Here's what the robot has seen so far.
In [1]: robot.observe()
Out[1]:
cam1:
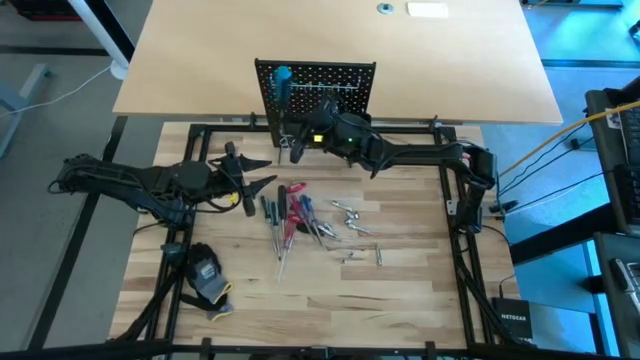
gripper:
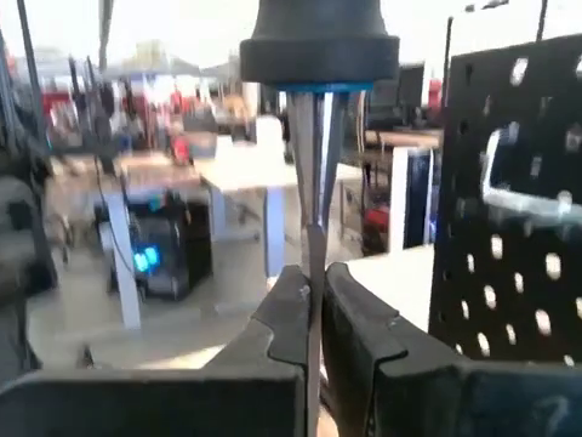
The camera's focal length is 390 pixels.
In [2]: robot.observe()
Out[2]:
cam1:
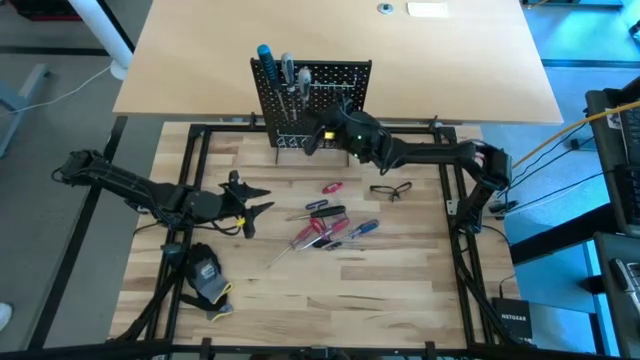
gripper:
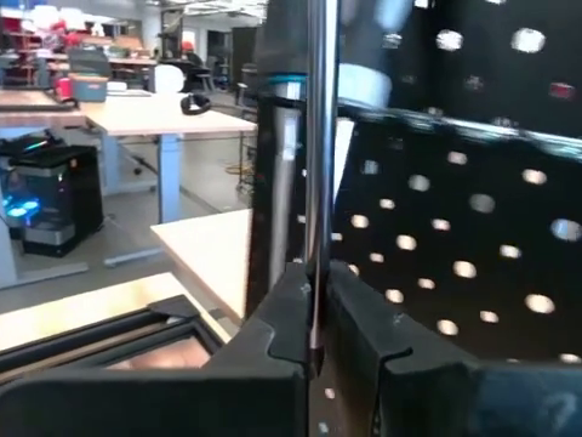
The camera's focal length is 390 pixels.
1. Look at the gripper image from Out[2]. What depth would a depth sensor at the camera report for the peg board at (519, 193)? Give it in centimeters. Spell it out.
Thirteen centimetres
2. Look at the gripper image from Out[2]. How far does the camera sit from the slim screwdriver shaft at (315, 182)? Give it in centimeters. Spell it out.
Nine centimetres
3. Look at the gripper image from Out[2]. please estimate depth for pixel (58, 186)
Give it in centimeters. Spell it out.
Two hundred four centimetres
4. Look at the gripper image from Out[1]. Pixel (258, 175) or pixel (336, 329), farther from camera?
Pixel (258, 175)
